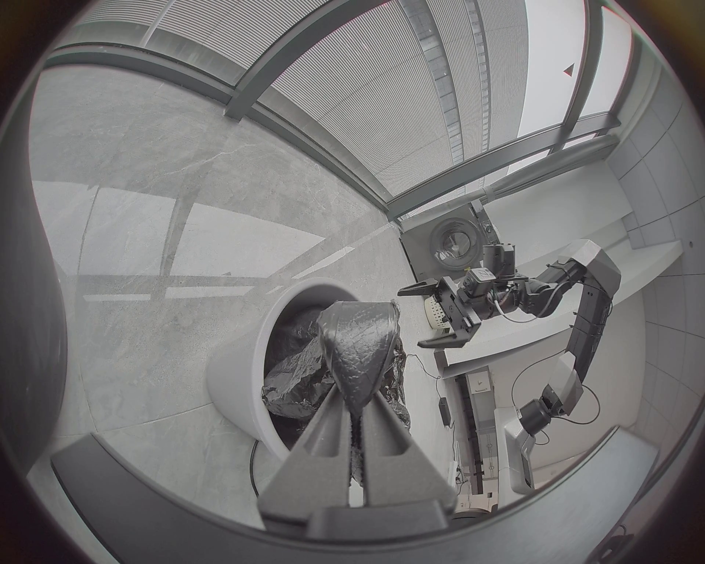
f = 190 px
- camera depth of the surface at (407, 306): 126 cm
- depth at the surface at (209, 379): 25 cm
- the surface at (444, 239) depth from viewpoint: 159 cm
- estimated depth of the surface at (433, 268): 164 cm
